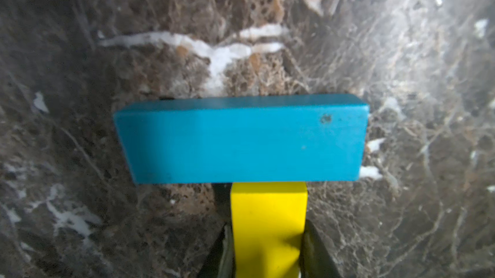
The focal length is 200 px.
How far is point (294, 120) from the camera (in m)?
0.067
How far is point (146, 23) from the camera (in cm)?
7.2
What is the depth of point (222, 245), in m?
0.076
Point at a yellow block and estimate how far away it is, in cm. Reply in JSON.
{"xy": [269, 205], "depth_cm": 7.7}
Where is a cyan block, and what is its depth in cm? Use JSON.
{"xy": [294, 137], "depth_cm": 7.0}
